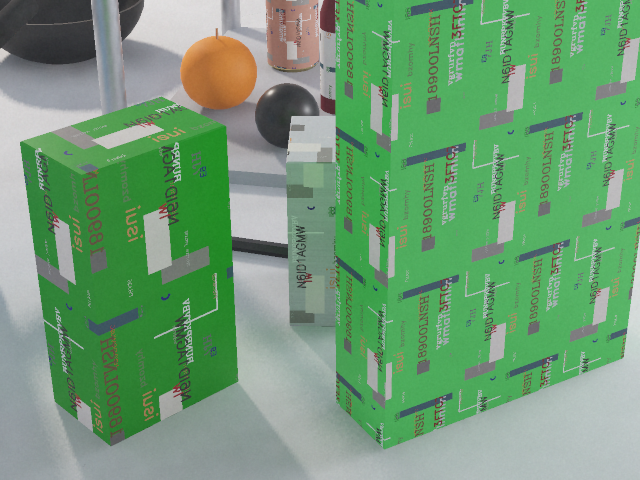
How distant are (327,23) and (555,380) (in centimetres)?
45.7

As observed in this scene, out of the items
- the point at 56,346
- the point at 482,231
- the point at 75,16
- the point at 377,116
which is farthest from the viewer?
the point at 75,16

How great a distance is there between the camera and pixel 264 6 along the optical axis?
1483 mm

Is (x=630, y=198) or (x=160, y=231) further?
(x=630, y=198)

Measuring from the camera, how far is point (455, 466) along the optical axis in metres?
0.72

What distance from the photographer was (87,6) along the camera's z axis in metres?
1.40

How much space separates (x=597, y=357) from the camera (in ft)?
2.62

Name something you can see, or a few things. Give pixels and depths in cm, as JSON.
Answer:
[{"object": "box", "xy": [134, 263], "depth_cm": 69.8}, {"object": "ball", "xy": [281, 111], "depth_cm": 105.0}]

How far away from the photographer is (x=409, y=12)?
0.61m

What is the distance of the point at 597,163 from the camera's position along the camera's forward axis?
28.50 inches

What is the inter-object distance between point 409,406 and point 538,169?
0.16m

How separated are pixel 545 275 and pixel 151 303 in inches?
9.26

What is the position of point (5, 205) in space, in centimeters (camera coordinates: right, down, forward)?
(-26.0, -2.9, 102.0)

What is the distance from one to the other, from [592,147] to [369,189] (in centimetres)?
14.2

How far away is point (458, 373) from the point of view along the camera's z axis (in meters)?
0.74

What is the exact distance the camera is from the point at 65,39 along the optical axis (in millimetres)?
1253

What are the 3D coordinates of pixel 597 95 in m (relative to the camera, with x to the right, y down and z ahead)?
(0.157, -0.082, 0.700)

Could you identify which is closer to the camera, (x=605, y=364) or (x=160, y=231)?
(x=160, y=231)
